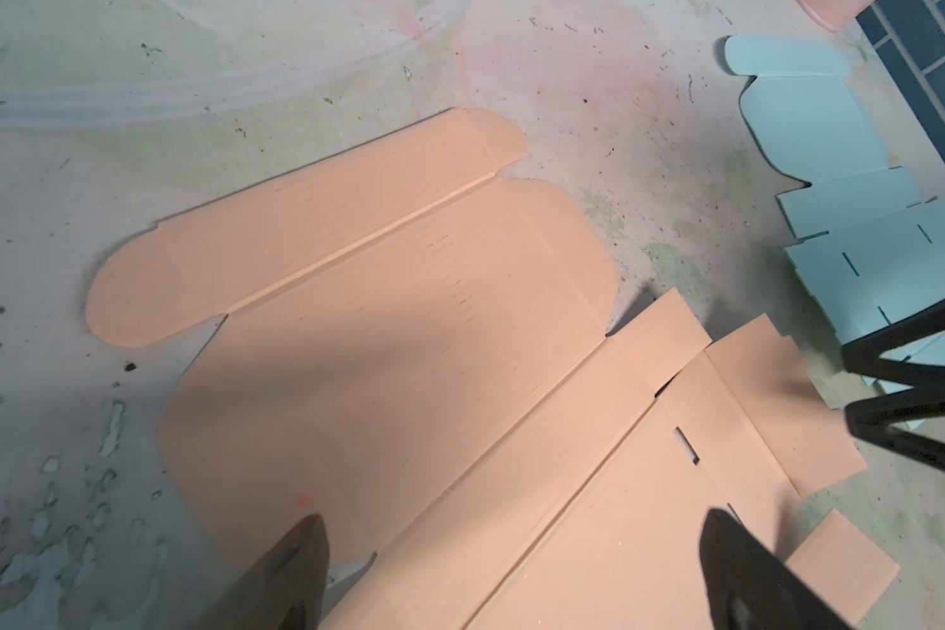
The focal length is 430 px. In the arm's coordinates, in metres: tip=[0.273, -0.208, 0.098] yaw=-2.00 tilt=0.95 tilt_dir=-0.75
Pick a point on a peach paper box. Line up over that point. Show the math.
Peach paper box: pixel (393, 342)
Spot straight below the gripper: (415, 512)
Offset right in the picture ~ -0.015 m
Offset up in the picture ~ 0.062 m
Picture right, in the arm's axes = (cos(yaw), sin(yaw)) = (cos(-2.00), sin(-2.00)) = (-0.416, -0.909)
Picture up, in the arm's axes = (-sin(yaw), cos(yaw)) = (0.909, -0.416)
Move = offset right * picture right + offset up * picture up = -0.015 * (-0.416, -0.909) + 0.062 * (0.909, -0.416) = (0.063, -0.012) m
New position = tip + move = (0.273, -0.208) + (0.063, -0.012) = (0.336, -0.220) m
Length of the move = sqrt(0.063**2 + (-0.012)**2) = 0.064 m
Lined up to begin with (within 0.02 m)? 0.064 >= 0.02, so no
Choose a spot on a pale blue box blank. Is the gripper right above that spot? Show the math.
Pale blue box blank: pixel (802, 131)
Spot straight below the gripper: (415, 512)
Offset right in the picture ~ 0.323 m
Offset up in the picture ~ 0.280 m
Picture right, in the arm's axes = (cos(yaw), sin(yaw)) = (cos(-2.00), sin(-2.00)) = (-0.416, -0.909)
Picture up, in the arm's axes = (-sin(yaw), cos(yaw)) = (0.909, -0.416)
Move = offset right * picture right + offset up * picture up = 0.323 * (-0.416, -0.909) + 0.280 * (0.909, -0.416) = (0.120, -0.410) m
New position = tip + move = (0.273, -0.208) + (0.120, -0.410) = (0.393, -0.618) m
Length of the move = sqrt(0.120**2 + (-0.410)**2) = 0.427 m
Lined up (within 0.02 m)? 0.427 >= 0.02, so no
